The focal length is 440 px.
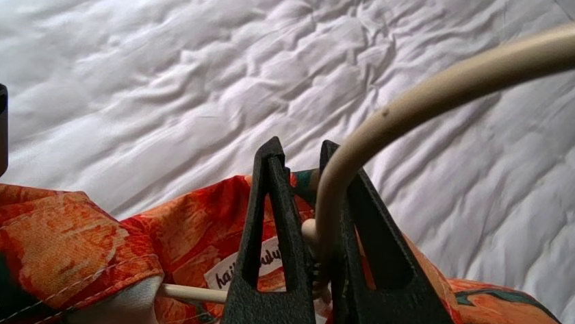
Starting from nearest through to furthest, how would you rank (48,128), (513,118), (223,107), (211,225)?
1. (211,225)
2. (48,128)
3. (223,107)
4. (513,118)

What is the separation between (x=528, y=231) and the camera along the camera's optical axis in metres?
0.610

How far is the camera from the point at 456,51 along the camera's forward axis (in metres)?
0.692

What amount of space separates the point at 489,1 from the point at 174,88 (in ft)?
1.780

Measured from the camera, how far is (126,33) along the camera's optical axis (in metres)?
0.556

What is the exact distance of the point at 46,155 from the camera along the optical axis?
481 mm

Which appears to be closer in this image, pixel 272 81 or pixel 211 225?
pixel 211 225

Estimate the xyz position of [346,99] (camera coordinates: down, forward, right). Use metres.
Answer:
(-0.085, 0.612, 0.080)

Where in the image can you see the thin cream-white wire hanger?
[450,80]

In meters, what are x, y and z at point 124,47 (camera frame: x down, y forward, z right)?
(-0.143, 0.549, -0.205)

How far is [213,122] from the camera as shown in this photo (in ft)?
1.802

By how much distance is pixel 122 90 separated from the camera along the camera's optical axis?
53.1 centimetres

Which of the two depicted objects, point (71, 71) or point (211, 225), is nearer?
point (211, 225)

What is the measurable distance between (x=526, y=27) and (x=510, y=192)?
1.016ft

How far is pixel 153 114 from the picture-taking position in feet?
1.743

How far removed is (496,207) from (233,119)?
1.238ft

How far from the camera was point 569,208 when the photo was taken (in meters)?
0.641

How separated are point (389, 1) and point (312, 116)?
0.249 m
